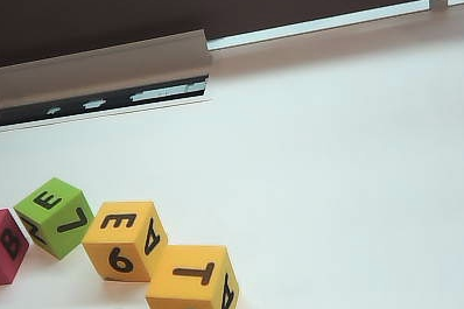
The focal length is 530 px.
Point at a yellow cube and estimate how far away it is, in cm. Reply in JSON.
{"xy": [194, 290], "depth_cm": 37.2}
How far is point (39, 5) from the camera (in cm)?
80.7
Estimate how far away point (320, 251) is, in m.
0.44
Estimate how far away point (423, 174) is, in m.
0.48
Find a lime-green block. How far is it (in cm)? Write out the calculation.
Pixel: (56, 215)
Edges: (36, 189), (78, 243)
Apparent span = √((78 − 36)² + (243 − 189)²) = 68 px
True span ≈ 6.9 cm
Depth = focal length × true span / apparent span = 530 × 6.9 / 68 = 53.8 cm
